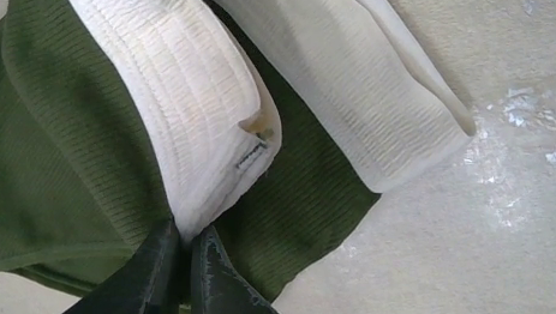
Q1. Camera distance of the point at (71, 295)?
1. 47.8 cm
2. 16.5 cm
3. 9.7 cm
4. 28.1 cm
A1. 4. 28.1 cm

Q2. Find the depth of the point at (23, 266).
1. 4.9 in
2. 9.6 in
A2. 2. 9.6 in

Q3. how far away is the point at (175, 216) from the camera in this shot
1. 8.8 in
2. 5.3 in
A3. 2. 5.3 in

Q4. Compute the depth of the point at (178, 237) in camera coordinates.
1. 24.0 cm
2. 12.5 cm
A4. 2. 12.5 cm

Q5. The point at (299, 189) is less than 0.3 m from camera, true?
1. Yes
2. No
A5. 1. Yes

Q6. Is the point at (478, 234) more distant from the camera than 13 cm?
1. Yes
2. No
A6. 1. Yes

